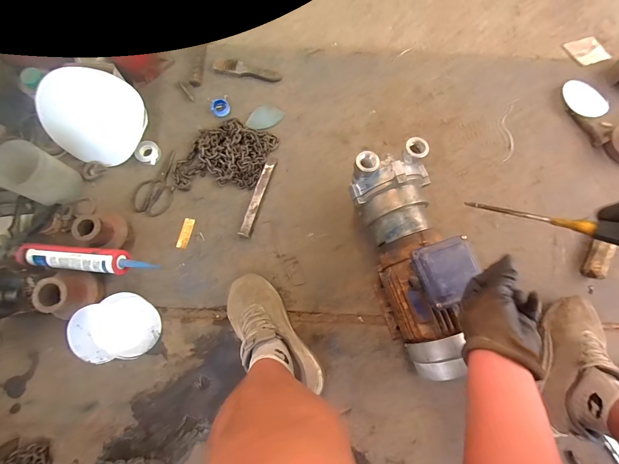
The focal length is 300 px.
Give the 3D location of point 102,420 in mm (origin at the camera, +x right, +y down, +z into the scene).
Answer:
(-474, 431, 686)

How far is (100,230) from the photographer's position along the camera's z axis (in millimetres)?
685

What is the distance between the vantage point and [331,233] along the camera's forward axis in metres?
0.78

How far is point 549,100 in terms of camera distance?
88.5 centimetres

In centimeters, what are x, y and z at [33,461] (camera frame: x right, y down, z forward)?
(-57.5, 47.7, 62.5)

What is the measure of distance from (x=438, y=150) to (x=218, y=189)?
603 mm

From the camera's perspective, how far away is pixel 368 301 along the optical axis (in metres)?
0.74

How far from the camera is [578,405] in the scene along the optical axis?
565 mm

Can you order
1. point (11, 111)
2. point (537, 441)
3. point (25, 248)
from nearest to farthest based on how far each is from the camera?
point (537, 441), point (25, 248), point (11, 111)

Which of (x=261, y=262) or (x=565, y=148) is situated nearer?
(x=261, y=262)

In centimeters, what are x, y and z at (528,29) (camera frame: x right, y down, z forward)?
(70.3, -65.2, 96.4)

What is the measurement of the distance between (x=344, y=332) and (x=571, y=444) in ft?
1.78

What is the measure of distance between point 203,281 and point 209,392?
25.0cm

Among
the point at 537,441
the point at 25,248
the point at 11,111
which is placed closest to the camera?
the point at 537,441

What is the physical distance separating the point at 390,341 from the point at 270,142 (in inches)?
23.26

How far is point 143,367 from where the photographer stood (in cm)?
68.3

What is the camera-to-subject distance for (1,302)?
0.66 meters

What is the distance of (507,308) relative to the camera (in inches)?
14.70

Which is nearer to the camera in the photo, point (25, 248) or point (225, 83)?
point (25, 248)

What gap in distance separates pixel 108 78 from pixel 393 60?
785 mm

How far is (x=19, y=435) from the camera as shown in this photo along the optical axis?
638 millimetres

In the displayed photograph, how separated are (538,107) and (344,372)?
0.93 meters

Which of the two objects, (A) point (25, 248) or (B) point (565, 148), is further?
(B) point (565, 148)
